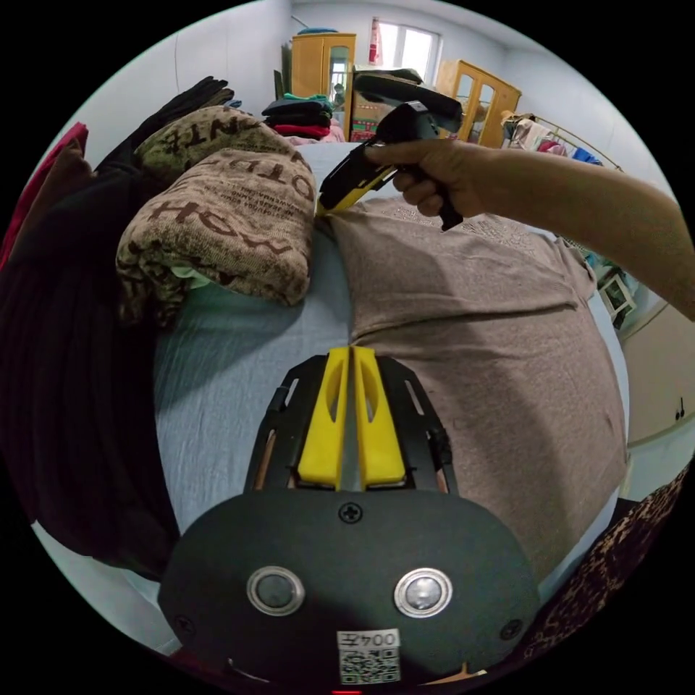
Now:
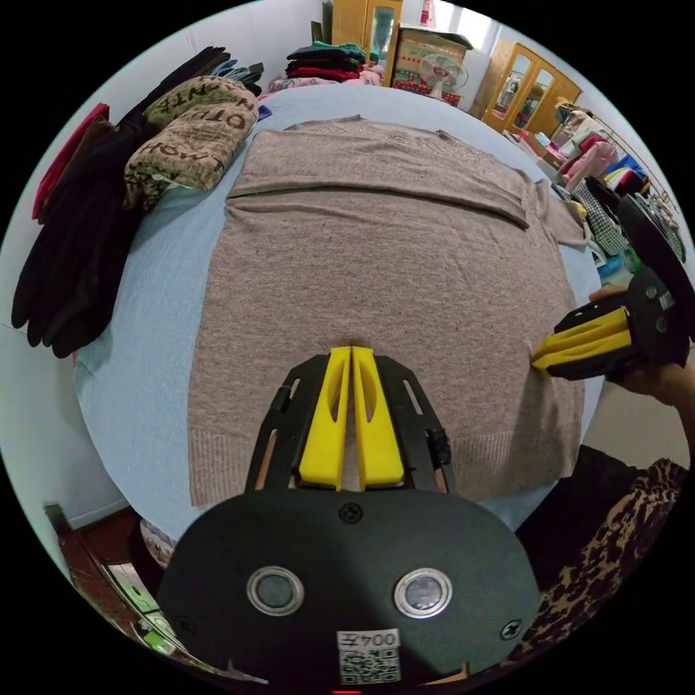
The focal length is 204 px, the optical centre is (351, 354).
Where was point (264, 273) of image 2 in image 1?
[473, 449]
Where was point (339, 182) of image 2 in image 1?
[482, 308]
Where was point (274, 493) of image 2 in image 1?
on the gripper
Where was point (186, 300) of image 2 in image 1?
hidden
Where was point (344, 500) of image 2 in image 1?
on the gripper
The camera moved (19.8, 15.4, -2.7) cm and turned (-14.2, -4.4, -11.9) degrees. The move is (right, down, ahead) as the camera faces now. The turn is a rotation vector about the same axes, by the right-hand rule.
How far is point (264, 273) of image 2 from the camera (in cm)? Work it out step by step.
Match in image 1: (473, 449)
Lens distortion: too large to triangulate
Depth ≈ 19.2 cm
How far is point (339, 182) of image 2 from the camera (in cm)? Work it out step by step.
Match in image 1: (482, 308)
Lens distortion: too large to triangulate
Depth ≈ 20.8 cm
